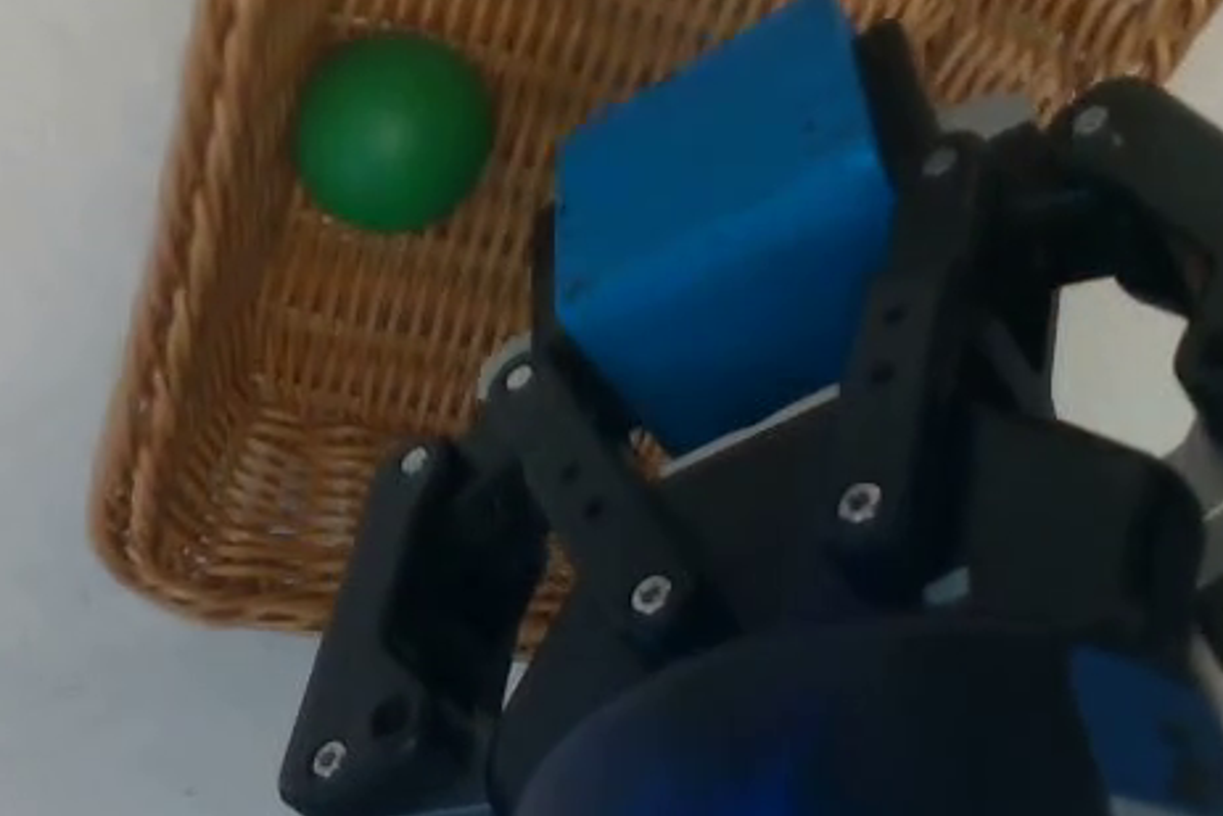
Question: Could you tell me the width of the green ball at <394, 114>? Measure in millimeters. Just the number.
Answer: 41

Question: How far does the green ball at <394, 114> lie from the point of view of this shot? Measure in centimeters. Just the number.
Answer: 33.2

